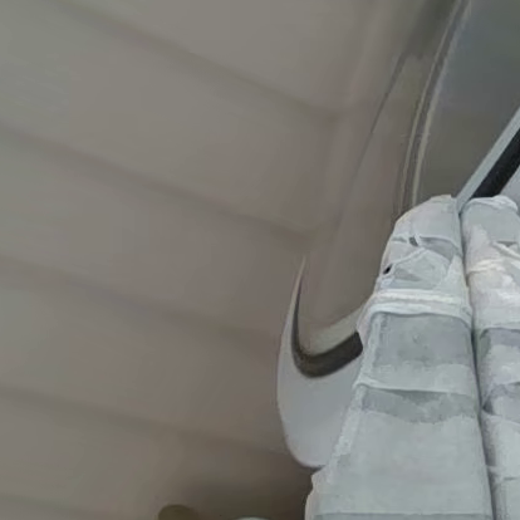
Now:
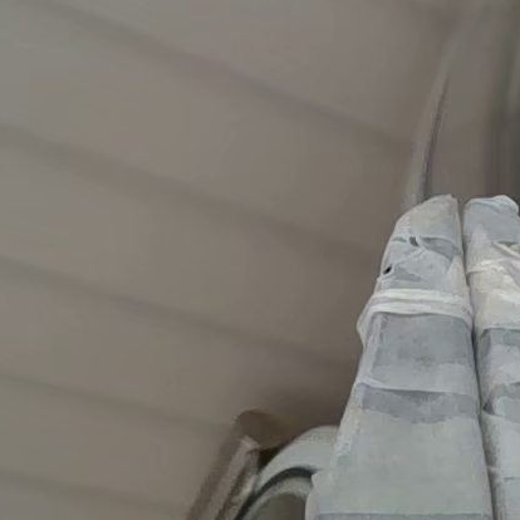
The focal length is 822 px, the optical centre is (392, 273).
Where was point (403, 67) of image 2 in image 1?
[313, 169]
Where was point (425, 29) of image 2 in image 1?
[332, 134]
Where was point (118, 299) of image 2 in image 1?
[36, 400]
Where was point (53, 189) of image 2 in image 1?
out of view
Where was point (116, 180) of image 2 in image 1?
[34, 284]
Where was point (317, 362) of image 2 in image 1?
[237, 452]
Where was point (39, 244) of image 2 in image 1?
out of view
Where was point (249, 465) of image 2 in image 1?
out of view
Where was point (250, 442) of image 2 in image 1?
out of view
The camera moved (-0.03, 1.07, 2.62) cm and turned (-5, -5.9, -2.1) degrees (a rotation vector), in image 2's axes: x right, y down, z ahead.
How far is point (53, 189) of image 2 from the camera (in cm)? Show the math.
Match in image 1: out of view, so can't triangulate
Estimated depth ~ 46.2 cm
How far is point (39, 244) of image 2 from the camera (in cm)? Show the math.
Match in image 1: out of view, so can't triangulate
Estimated depth ~ 47.4 cm
